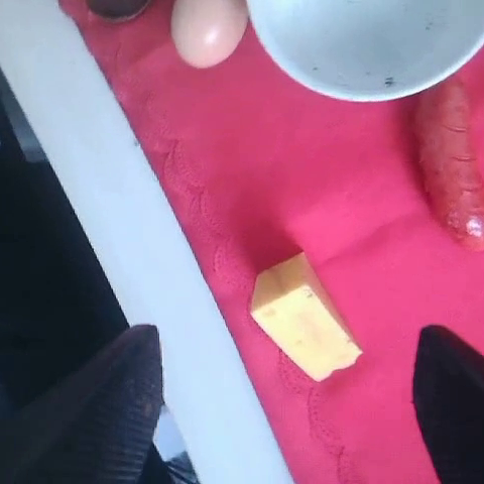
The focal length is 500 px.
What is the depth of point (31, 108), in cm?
34.5
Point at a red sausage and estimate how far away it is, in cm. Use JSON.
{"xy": [462, 207], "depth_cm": 25.9}
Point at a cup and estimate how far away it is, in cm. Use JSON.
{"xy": [350, 49], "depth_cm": 29.2}
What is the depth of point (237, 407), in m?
0.303
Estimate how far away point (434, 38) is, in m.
0.279
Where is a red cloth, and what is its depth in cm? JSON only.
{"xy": [271, 168], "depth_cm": 30.3}
